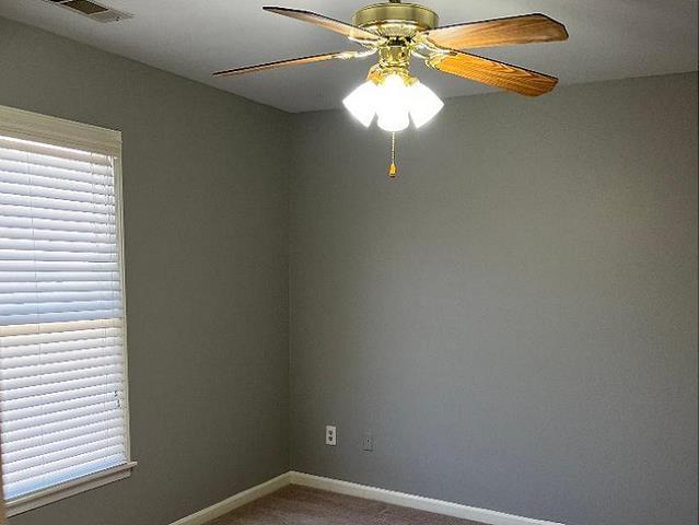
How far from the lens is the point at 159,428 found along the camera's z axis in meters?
3.26

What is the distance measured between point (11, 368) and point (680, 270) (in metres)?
2.85

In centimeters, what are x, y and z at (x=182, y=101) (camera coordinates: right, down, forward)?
(-82, -79, 338)

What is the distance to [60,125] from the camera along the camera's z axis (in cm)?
274

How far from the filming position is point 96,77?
2.92 metres

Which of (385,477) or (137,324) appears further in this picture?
(385,477)

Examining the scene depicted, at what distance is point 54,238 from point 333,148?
5.83ft

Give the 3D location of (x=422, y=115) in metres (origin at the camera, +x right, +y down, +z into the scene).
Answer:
(0.21, -0.42, 1.96)

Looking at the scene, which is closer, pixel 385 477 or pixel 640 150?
pixel 640 150

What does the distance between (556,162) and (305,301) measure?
1.65 m

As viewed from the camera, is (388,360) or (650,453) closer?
(650,453)

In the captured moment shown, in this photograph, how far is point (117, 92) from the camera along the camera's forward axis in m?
3.02

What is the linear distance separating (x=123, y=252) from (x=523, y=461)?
2215 millimetres

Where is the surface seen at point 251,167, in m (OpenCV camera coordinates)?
(-0.55, -0.53, 3.87)

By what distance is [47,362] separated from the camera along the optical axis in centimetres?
272

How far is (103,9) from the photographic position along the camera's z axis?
94.7 inches

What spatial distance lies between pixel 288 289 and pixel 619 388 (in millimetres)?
1933

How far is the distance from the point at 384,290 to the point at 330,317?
392 millimetres

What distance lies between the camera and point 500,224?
3541mm

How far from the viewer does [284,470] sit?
4.16 m

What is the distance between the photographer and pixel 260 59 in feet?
9.88
